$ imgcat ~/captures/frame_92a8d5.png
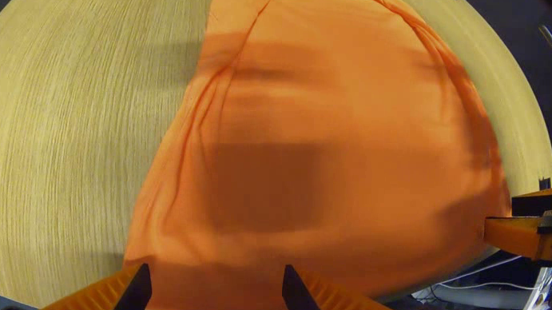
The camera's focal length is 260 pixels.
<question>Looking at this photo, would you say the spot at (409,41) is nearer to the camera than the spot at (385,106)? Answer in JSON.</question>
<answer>{"answer": false}</answer>
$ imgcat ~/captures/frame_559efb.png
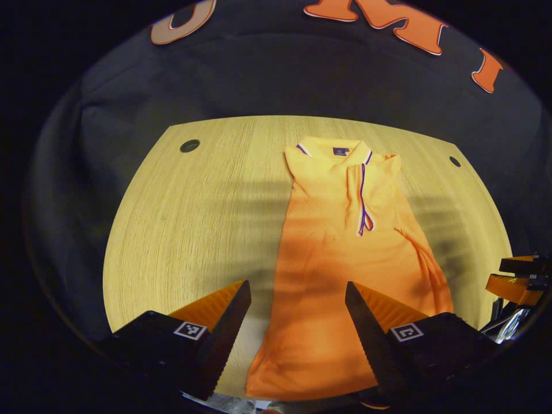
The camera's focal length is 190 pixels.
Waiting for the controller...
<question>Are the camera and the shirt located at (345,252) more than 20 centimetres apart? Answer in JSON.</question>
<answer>{"answer": true}</answer>
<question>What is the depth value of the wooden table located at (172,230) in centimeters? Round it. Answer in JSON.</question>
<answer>{"answer_cm": 30}</answer>
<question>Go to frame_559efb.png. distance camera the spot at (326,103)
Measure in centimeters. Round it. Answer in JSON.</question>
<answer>{"answer_cm": 44}</answer>
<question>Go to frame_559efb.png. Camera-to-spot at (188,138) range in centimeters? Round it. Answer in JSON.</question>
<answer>{"answer_cm": 47}</answer>
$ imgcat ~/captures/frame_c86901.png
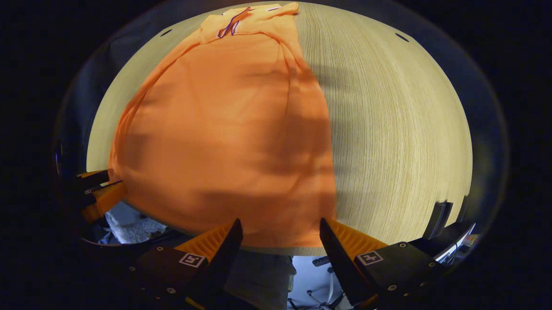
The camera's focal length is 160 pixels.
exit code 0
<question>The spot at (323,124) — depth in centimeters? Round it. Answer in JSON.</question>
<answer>{"answer_cm": 16}</answer>
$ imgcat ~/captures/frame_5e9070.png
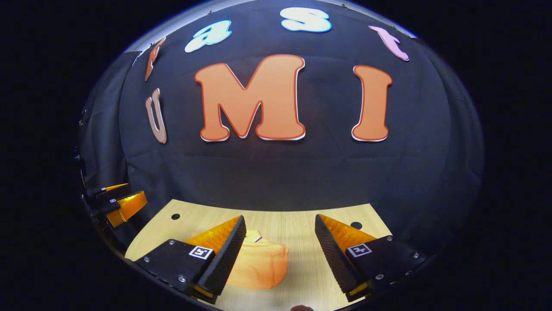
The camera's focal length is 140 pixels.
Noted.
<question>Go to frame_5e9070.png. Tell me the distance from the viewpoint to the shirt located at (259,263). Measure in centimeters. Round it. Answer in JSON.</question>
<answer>{"answer_cm": 30}</answer>
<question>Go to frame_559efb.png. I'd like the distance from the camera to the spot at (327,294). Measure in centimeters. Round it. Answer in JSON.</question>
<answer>{"answer_cm": 24}</answer>
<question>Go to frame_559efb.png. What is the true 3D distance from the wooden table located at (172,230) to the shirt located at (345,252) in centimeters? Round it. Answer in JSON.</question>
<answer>{"answer_cm": 31}</answer>
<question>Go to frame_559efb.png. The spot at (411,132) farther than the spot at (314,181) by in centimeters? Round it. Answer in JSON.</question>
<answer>{"answer_cm": 14}</answer>
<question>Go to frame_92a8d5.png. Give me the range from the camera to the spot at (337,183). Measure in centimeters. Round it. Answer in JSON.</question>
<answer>{"answer_cm": 19}</answer>
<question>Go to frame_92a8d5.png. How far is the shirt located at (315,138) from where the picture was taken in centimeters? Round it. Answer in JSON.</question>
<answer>{"answer_cm": 20}</answer>
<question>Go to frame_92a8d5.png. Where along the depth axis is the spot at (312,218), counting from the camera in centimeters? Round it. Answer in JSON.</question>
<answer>{"answer_cm": 18}</answer>
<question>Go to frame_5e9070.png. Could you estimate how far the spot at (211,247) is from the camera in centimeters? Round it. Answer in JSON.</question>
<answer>{"answer_cm": 8}</answer>
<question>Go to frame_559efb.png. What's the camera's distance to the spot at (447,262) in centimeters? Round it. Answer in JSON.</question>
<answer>{"answer_cm": 23}</answer>
